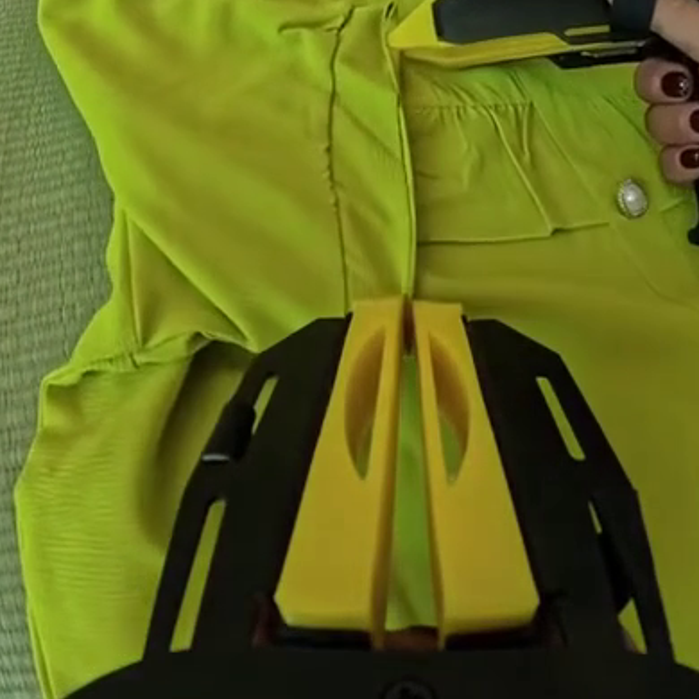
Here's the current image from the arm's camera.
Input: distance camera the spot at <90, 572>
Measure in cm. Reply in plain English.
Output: Seen from the camera, the spot at <90, 572> lies at a depth of 14.1 cm.
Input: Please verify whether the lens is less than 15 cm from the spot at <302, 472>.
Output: Yes
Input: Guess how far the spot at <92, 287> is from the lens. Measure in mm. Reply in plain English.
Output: From the viewpoint of this photo, the spot at <92, 287> is 178 mm away.
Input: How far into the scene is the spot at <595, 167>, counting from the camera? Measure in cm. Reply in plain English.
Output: The range from the camera to the spot at <595, 167> is 23.2 cm.
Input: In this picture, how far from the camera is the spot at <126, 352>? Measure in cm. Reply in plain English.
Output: The spot at <126, 352> is at a depth of 16.1 cm.
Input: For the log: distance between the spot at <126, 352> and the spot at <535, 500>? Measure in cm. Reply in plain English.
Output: The distance from the spot at <126, 352> to the spot at <535, 500> is 13.7 cm.
